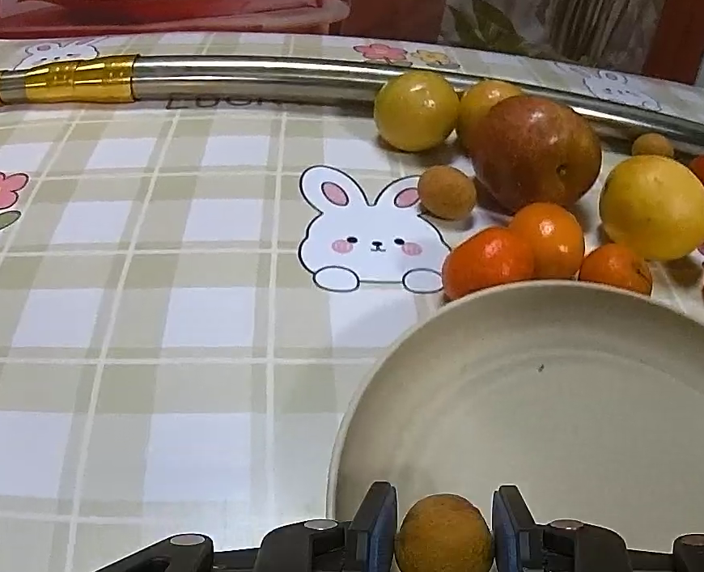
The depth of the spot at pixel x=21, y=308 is 0.218 meters.
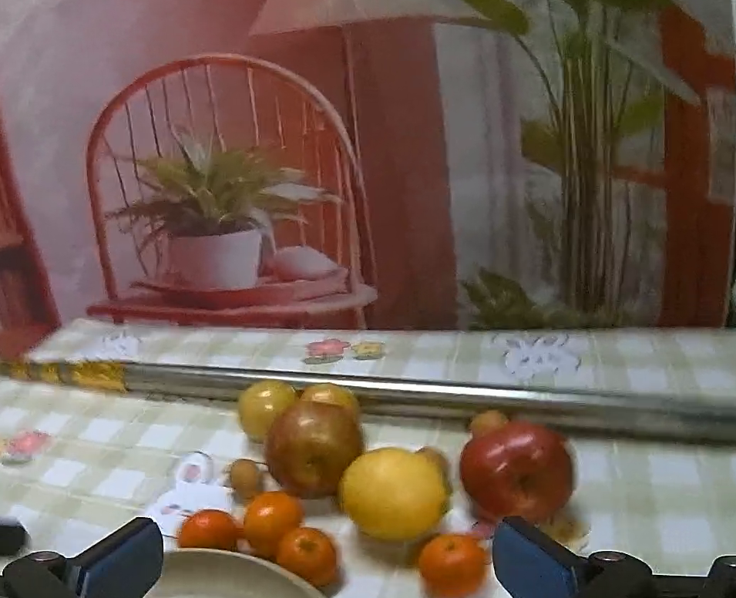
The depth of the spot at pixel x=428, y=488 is 0.314 meters.
